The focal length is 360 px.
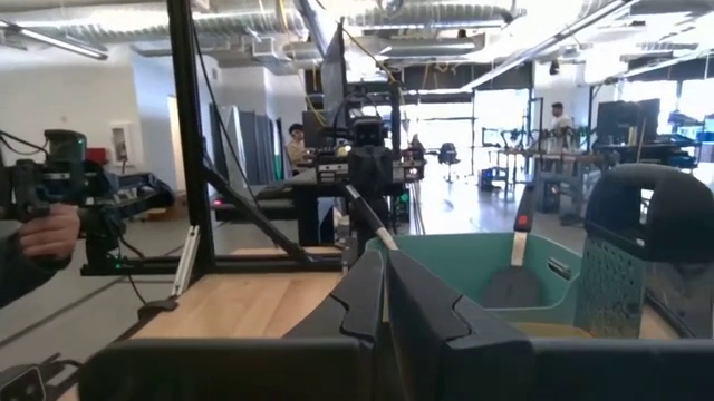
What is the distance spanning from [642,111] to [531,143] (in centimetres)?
140.0

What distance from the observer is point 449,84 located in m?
5.13

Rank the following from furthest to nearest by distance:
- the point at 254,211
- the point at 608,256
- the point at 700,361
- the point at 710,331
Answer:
the point at 254,211 → the point at 608,256 → the point at 710,331 → the point at 700,361

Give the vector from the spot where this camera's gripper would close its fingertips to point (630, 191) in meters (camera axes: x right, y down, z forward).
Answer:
(0.245, -0.029, 0.220)

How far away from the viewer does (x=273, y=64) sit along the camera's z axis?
5.26m

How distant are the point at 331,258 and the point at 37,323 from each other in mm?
2448

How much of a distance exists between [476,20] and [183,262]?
4.22 metres

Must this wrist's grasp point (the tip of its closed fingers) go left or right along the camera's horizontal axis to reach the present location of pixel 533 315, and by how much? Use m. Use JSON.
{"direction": "right", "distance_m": 0.193}

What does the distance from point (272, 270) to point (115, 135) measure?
4951 mm

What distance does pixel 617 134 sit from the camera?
142.43 inches

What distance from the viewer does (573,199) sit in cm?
396.7

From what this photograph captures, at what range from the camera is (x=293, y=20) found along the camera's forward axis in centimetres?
397.3

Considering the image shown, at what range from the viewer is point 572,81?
15.979 ft

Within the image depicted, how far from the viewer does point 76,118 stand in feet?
14.75

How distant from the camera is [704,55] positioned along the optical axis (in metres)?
4.51

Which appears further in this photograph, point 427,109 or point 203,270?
point 427,109

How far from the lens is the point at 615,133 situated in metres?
3.62

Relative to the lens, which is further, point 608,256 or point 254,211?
point 254,211

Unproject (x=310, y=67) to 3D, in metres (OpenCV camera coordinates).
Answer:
(-0.635, -1.959, 5.242)

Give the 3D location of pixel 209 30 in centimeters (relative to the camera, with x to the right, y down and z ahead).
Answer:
(-163.4, -193.1, 403.6)

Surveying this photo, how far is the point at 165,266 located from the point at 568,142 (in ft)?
16.14

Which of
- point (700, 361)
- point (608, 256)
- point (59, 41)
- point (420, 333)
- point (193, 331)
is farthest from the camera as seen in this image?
point (59, 41)

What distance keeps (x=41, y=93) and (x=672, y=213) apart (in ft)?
19.32

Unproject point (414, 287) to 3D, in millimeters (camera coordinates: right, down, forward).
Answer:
(13, 19, 78)

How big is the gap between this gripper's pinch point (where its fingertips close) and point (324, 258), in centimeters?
67.2

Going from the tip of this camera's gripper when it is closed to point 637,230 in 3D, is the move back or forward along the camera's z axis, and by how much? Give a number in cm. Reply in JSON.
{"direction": "forward", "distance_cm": 20.0}

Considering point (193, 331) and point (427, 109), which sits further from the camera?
point (427, 109)
